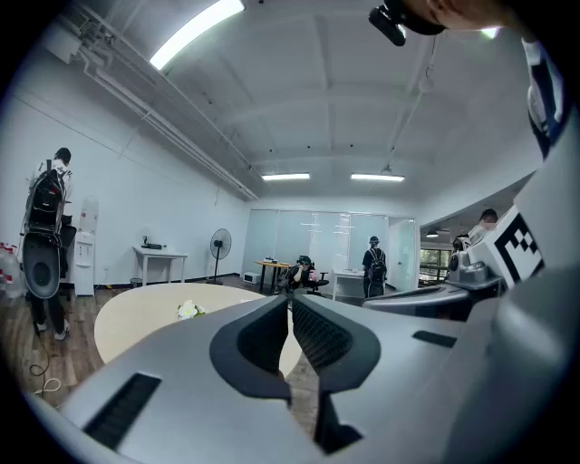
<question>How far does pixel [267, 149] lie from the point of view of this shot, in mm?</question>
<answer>3135 millimeters or so.</answer>
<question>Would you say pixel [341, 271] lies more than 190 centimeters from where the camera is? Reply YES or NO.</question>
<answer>YES</answer>
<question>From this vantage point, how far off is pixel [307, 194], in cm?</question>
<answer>Depth: 421.3 centimeters.</answer>
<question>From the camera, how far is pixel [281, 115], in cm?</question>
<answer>Roughly 217.4 centimeters.</answer>
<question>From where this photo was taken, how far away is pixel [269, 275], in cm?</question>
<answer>Around 343.4 centimeters.</answer>
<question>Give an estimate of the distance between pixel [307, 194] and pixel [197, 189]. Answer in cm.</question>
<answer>They're about 306.8 centimeters apart.</answer>
